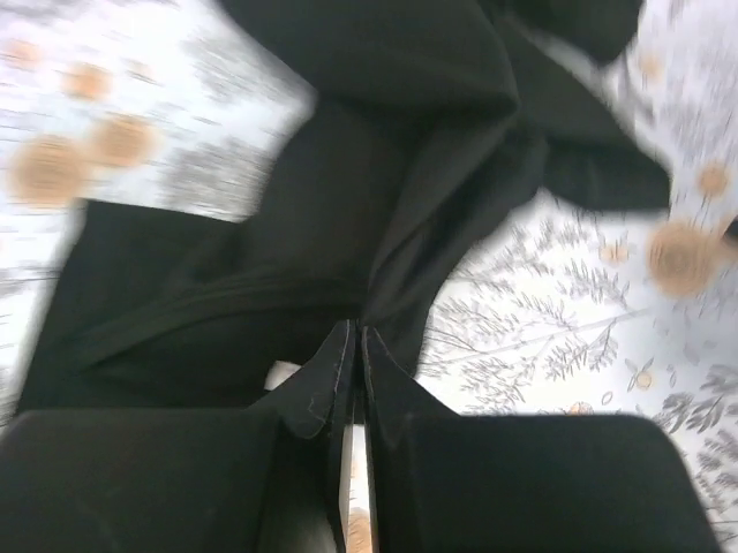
What's the depth of the point at x=106, y=248 in this frame? Answer in mm. Just the number.
=> 239
distance camera the point at x=447, y=236
Answer in mm. Just the number.
=> 247
dist the point at x=597, y=232 to the point at x=527, y=391? Answer in mm. Just the number.
=> 103
What depth does the camera see the point at x=618, y=84 at? Answer in mm. Just the number.
=> 276
camera to the point at x=695, y=480 distance pls
Answer in mm. Just the number.
=> 260
How far does the point at x=106, y=248 sit from the point at x=447, y=236? Answer in mm. Just the number.
=> 183
What's the straight distance from the point at x=679, y=228 over to the point at x=618, y=84? Answer in mm. Just the number.
=> 96
